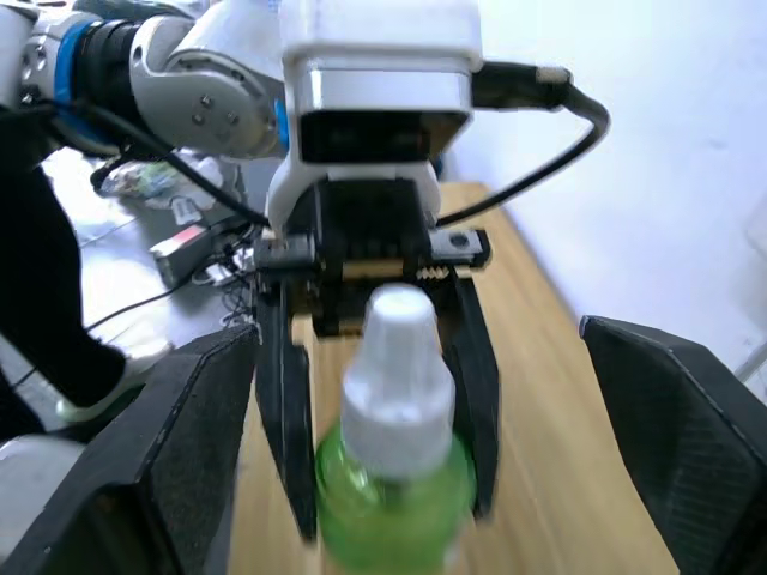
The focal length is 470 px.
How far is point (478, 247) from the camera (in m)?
0.159
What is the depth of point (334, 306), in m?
0.160
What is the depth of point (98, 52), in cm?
21.6
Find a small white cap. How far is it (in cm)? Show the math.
Pixel: (398, 380)
Endpoints: (392, 479), (406, 285)
Apparent span = sqrt((406 - 392)^2 + (479 - 285)^2) = 195 px
Real span: about 4.3 cm
Depth = focal length * real span / apparent span = 470 * 4.3 / 195 = 10.4 cm
